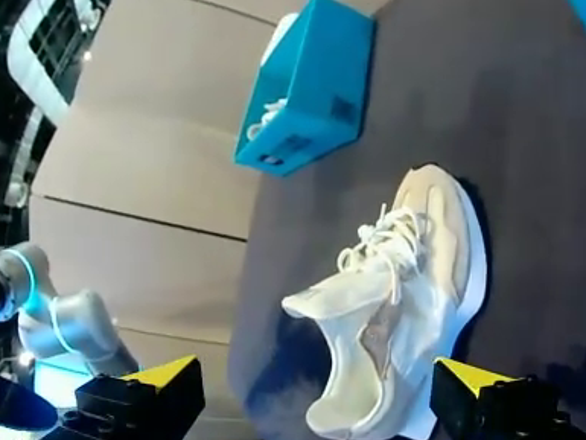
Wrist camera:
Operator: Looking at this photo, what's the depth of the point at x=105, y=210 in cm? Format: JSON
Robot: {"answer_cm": 153.1}
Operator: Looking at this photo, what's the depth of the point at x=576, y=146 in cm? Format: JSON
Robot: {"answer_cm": 18.8}
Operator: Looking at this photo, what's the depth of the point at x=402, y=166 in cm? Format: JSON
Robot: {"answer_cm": 41.2}
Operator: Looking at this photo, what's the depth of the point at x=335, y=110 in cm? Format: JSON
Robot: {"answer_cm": 51.7}
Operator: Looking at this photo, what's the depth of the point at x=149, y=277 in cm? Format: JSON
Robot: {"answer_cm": 172.3}
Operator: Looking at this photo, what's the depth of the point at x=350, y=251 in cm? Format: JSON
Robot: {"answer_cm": 29.2}
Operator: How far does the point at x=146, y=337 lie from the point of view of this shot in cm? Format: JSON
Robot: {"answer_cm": 180.1}
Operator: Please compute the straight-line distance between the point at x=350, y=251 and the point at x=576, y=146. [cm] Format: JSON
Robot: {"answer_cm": 23.3}
